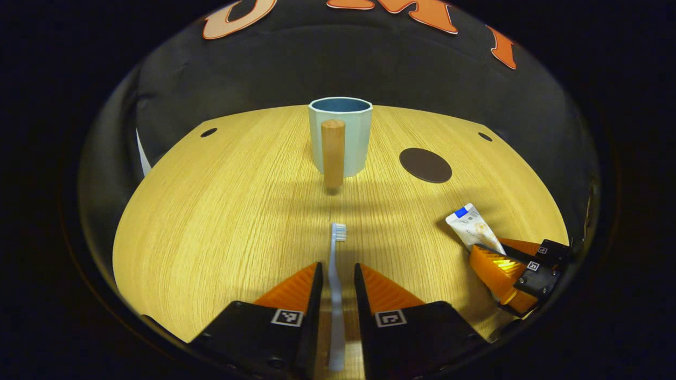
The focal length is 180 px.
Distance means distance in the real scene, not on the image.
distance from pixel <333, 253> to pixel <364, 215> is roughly 6.3 centimetres
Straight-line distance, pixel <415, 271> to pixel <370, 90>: 46.1 centimetres.
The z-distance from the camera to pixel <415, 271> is 14.9 centimetres.
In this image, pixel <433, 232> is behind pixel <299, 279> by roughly 6.8 centimetres.
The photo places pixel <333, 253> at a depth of 16.3 centimetres.
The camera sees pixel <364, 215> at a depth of 19.7 centimetres.
